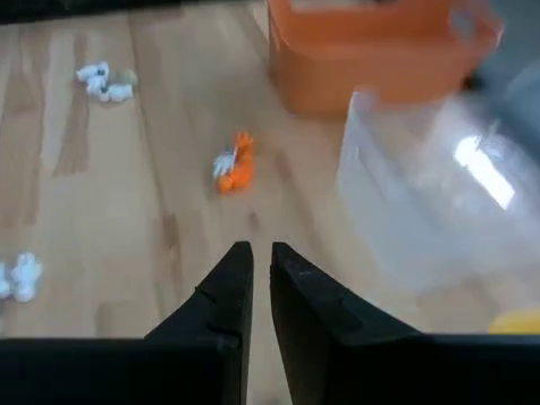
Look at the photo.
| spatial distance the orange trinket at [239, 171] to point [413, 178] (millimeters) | 156 |
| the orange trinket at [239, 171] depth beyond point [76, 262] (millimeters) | 57 |
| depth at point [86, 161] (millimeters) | 320 |
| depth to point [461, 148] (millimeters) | 373 |
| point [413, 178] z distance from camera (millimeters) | 344 |
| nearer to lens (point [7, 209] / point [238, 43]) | point [7, 209] |
